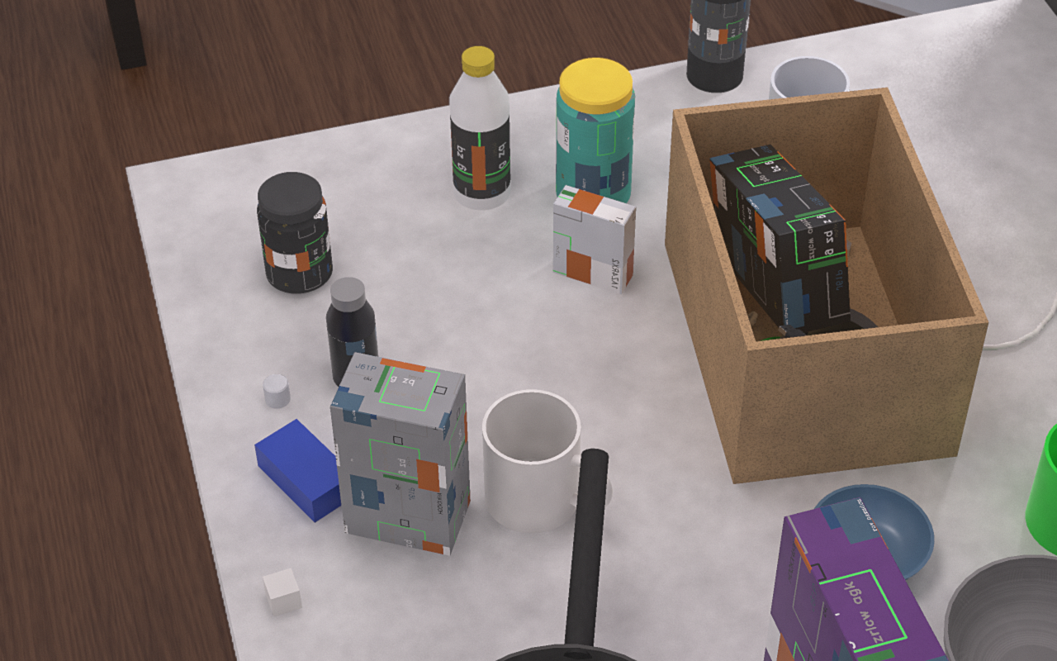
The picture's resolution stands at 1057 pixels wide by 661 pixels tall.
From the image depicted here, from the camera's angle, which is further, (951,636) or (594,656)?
(951,636)

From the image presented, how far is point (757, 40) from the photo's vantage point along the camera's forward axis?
360.5 cm

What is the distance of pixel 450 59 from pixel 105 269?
0.76 meters

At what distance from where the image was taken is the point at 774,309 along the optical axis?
171.3 cm

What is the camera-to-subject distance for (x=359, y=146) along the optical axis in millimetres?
2021

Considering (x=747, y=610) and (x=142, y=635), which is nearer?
(x=747, y=610)

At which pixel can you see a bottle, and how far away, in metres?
[480, 133], 1.883 metres

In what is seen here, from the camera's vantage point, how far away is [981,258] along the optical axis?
1906 mm

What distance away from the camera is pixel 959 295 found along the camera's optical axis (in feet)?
5.43

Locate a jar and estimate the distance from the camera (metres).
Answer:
(294, 232), 1.812 metres

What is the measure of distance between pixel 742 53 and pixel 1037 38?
33.6 cm

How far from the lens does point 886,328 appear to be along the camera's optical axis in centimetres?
161.0

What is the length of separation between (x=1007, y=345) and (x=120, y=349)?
165.8 cm

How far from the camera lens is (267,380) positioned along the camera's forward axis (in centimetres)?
177.2

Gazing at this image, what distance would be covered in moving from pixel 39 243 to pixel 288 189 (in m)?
1.54

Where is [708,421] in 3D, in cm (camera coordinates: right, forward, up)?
(15.9, 176.6, -8.1)

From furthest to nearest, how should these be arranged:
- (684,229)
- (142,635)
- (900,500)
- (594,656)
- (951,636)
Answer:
(142,635) > (684,229) > (900,500) > (951,636) > (594,656)

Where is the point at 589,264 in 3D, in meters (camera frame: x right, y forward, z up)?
(0.057, 1.865, 0.062)

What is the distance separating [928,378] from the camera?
1653 millimetres
